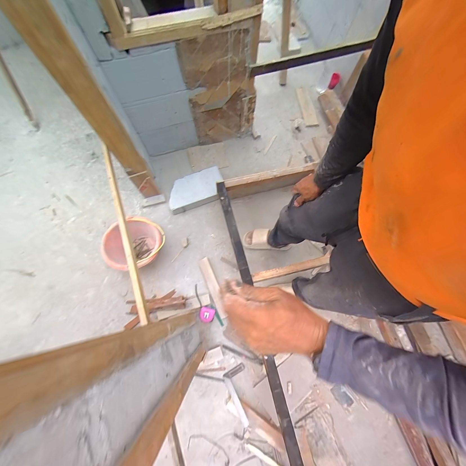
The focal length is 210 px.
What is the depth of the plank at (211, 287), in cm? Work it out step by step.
Edges: (202, 258), (224, 318)
Actual size ≈ 36.7 cm
Size in pixels = √((224 − 202)² + (318 − 258)²) = 64 px
Distance from the camera = focal length × actual size / size in pixels = 210 × 36.7 / 64 = 120.4 cm
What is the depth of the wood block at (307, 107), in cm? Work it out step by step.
Edges: (301, 87), (312, 126)
Actual size ≈ 29.7 cm
Size in pixels = √((312 − 301)² + (126 − 87)²) = 41 px
Distance from the camera = focal length × actual size / size in pixels = 210 × 29.7 / 41 = 152.1 cm
